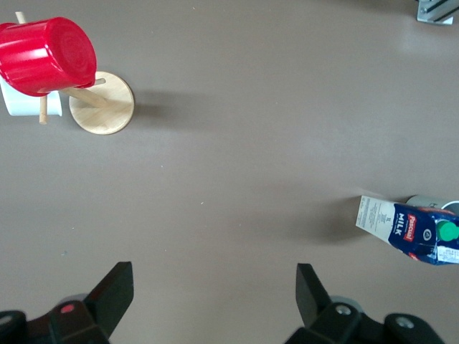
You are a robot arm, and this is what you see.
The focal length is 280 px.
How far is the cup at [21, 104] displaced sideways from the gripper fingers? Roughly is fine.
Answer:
Left: 293 mm
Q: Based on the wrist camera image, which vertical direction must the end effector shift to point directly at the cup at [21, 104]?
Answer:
Up
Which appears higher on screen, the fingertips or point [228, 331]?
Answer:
The fingertips
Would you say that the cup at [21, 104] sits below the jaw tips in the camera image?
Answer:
No
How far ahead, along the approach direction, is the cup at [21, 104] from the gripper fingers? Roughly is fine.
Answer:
246 mm
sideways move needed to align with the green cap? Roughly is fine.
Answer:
Right: 343 mm
